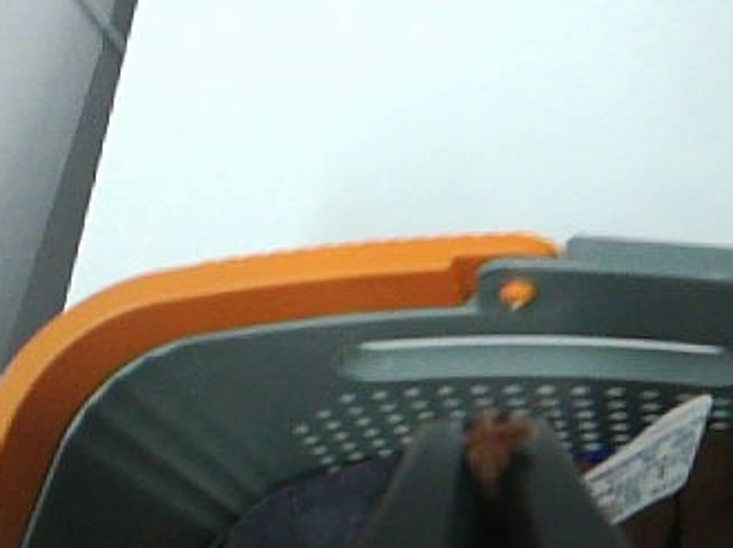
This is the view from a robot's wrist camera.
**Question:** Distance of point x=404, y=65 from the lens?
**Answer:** Maybe 52.2 cm.

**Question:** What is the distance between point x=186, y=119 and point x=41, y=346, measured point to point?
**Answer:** They're about 26.5 cm apart.

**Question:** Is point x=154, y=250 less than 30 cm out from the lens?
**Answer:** nope

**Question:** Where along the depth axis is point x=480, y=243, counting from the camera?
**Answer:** I'd estimate 26.7 cm.

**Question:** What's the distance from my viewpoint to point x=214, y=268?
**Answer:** The camera is 28.2 cm from point x=214, y=268.

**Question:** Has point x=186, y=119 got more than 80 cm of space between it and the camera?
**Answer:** nope

